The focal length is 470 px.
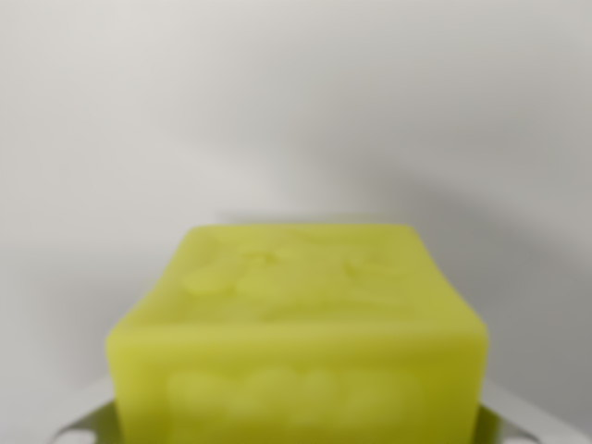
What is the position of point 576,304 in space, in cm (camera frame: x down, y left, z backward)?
(2.5, -8.3, -14.3)

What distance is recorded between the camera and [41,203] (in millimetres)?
131

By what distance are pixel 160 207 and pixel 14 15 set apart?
0.059 meters

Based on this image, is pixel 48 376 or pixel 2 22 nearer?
pixel 2 22

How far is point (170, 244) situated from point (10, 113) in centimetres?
5.3

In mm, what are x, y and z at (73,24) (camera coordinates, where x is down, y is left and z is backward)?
(-50, 57, -118)

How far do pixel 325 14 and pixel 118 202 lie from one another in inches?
2.94

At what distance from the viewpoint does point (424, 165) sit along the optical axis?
130 millimetres

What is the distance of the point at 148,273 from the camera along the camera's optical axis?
13.7cm

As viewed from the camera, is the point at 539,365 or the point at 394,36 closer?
the point at 394,36

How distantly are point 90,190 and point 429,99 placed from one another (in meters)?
0.095

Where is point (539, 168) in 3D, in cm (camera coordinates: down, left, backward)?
(-1.5, -6.6, -13.1)

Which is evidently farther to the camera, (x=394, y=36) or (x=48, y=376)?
(x=48, y=376)

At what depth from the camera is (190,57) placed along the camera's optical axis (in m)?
0.121

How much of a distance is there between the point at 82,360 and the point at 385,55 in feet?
0.412

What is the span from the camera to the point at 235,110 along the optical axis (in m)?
0.125

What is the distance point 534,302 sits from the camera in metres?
0.143

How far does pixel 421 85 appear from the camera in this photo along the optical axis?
12.4 cm

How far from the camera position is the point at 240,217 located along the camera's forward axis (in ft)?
0.437

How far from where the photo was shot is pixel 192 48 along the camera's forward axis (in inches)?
4.72

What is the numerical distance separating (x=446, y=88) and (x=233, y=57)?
0.184ft
